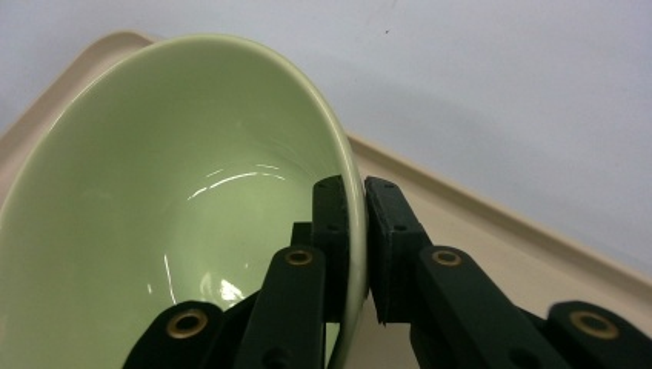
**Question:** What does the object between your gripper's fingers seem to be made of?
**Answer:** Glazed ceramic, by its look

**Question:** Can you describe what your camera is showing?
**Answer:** My black gripper fingers are on either side of the rim of a shiny light green bowl, with a beige tray beneath it on a pale surface.

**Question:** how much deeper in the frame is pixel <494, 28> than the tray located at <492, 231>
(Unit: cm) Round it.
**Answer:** Depth difference is 4 centimeters.

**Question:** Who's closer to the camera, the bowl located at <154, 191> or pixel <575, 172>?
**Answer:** The bowl located at <154, 191> is nearer the lens.

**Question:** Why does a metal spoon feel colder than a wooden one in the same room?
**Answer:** Metal conducts heat away from your hand faster than wood does.

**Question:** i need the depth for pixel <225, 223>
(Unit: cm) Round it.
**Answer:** I'd say 14 centimeters.

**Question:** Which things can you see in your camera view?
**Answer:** A green bowl, a beige tray, a pale surface and black gripper fingers

